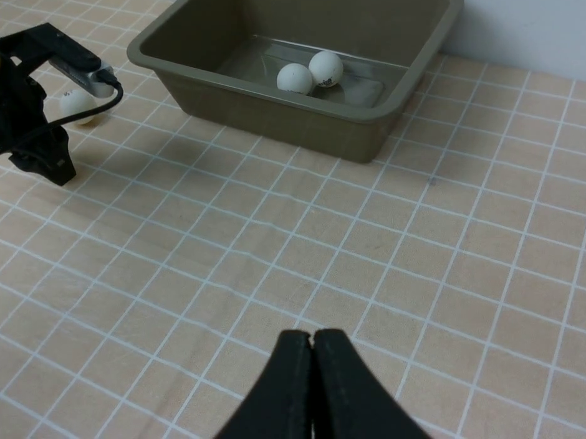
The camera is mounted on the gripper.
Could you tell me the width of the table tennis ball @ (326,67)? -> About 3.7 cm across.
